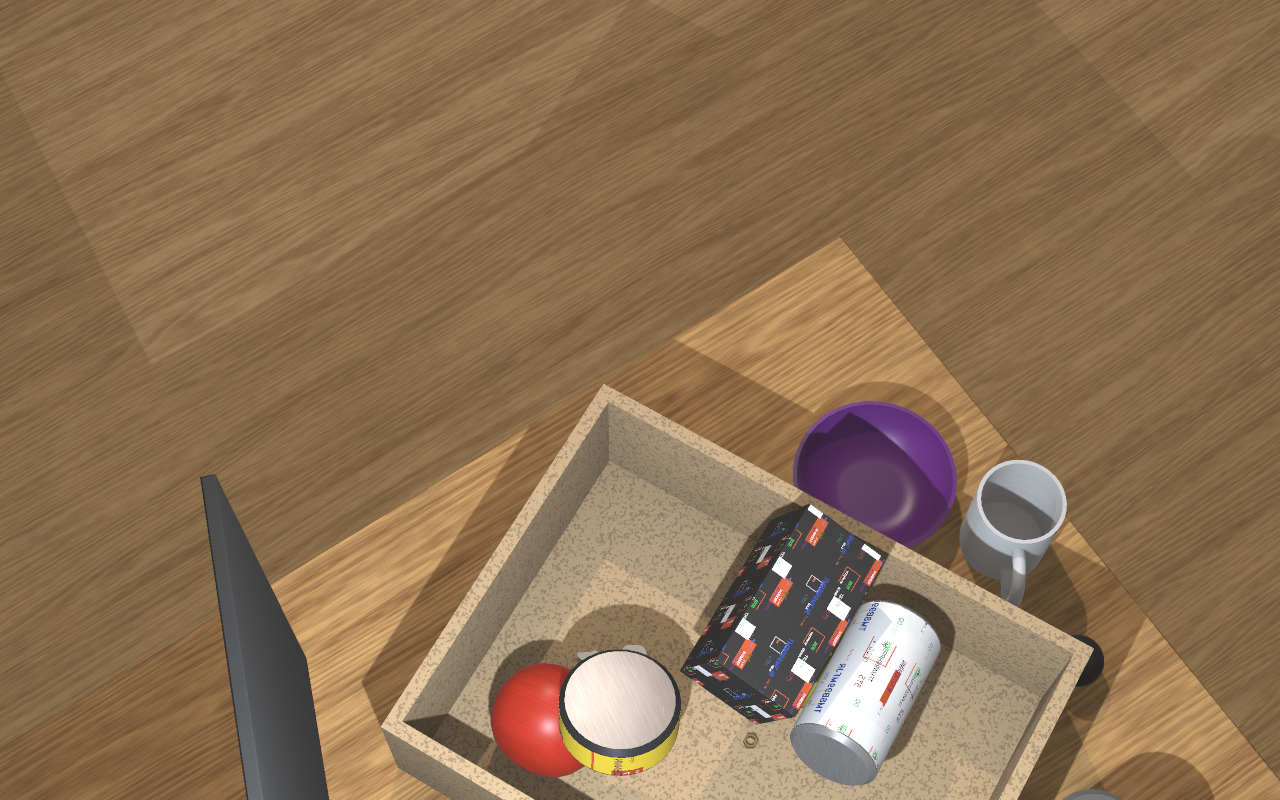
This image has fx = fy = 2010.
3D dist pixel (997, 739) to the mug located at (1016, 514): 0.18 m
3D dist the bowl located at (879, 469) to pixel (434, 181): 1.28 m
3D dist the can located at (865, 693) to the box located at (783, 615): 0.08 m
